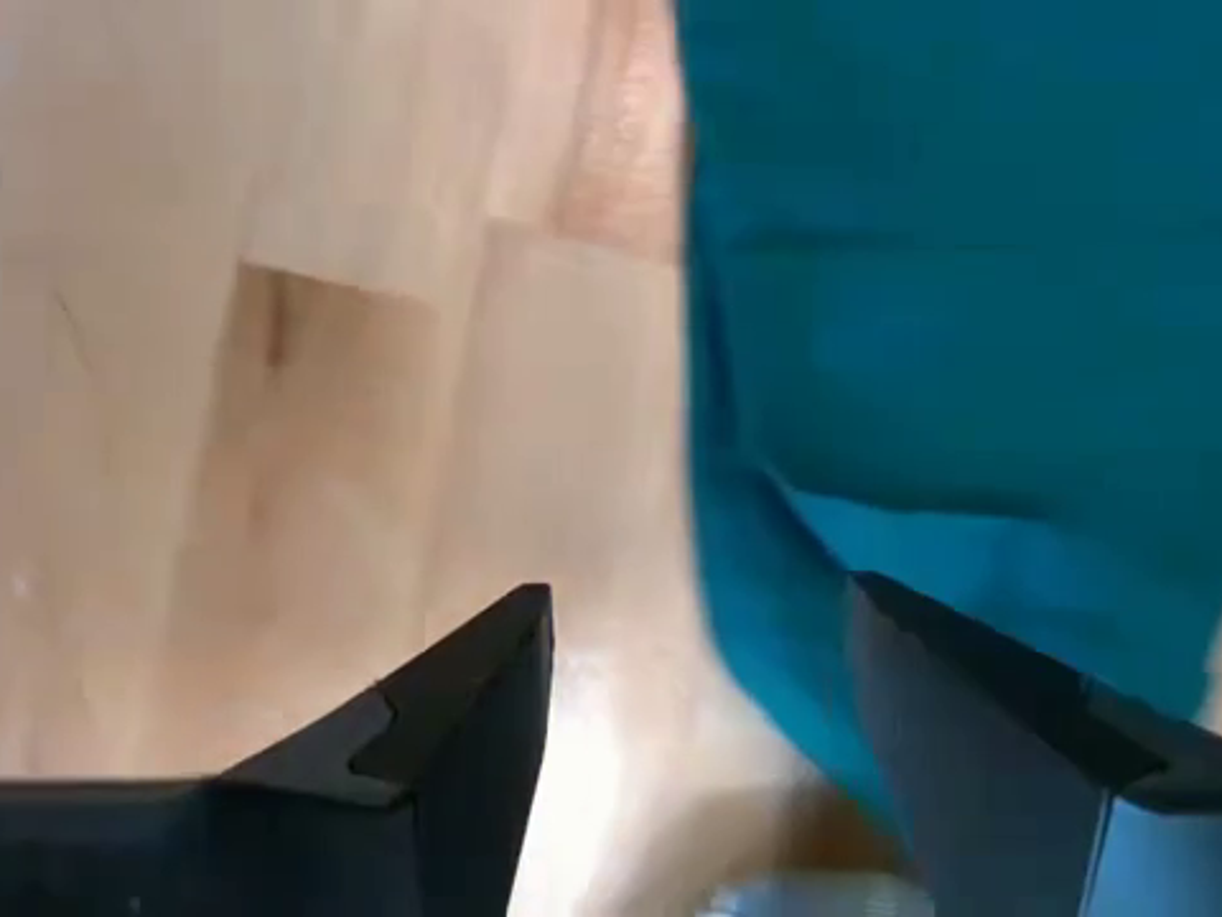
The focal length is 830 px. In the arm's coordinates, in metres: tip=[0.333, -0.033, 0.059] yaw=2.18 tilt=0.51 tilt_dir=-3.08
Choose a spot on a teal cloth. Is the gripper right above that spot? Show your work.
Teal cloth: pixel (1039, 194)
Where the gripper would land: (595, 581)
Error right in the picture ≈ 0.115 m
Error up in the picture ≈ 0.097 m
Picture right, in the arm's axes = (cos(yaw), sin(yaw)) = (cos(2.18), sin(2.18)) = (-0.572, 0.820)
Picture up, in the arm's axes = (-sin(yaw), cos(yaw)) = (-0.820, -0.572)
Move = error right × picture right + error up × picture up = 0.115 × (-0.572, 0.820) + 0.097 × (-0.820, -0.572) = (-0.145, 0.039) m
Goal = tip + move = (0.333, -0.033) + (-0.145, 0.039) = (0.188, 0.006) m
Length of the move = √((-0.145)² + 0.039²) = 0.150 m
Lined up (within 0.02 m)? 0.150 ≥ 0.02, so no
